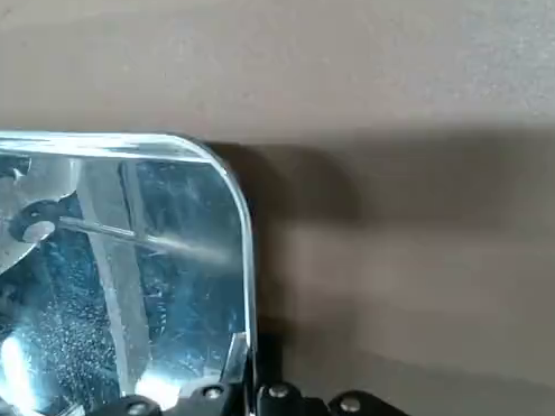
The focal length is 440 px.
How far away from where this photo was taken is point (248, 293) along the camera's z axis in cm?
15.1

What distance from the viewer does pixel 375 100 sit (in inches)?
5.09

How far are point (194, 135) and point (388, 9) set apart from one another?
3.17 inches

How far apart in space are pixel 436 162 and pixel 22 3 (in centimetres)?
19.2

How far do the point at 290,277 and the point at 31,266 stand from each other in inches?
6.02

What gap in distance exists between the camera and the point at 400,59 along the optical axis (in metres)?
0.12

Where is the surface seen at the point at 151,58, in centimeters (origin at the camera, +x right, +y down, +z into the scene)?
(-4.8, -5.7, 16.6)

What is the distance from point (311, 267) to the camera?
0.494 ft

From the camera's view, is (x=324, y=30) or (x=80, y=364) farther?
(x=80, y=364)

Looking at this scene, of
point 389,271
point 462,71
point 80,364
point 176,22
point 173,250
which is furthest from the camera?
point 80,364

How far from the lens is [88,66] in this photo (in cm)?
18.3

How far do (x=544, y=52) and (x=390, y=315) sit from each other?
0.285 feet

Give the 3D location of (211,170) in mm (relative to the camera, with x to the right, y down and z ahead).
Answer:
(-24, -13, 156)

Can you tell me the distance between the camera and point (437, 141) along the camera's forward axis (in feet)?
0.40

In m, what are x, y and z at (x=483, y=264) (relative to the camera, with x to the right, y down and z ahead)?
(0.059, 0.016, 0.124)

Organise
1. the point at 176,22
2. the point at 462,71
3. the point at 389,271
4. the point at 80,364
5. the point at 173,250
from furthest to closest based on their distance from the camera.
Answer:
1. the point at 80,364
2. the point at 173,250
3. the point at 176,22
4. the point at 389,271
5. the point at 462,71

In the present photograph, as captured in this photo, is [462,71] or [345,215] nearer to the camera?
[462,71]

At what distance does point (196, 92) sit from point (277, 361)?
97 mm

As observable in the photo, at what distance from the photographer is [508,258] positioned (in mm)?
120

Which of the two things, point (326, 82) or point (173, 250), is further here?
point (173, 250)

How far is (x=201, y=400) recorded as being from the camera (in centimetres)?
10.6

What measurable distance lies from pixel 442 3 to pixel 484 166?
0.05 m

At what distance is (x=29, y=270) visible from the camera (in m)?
0.23
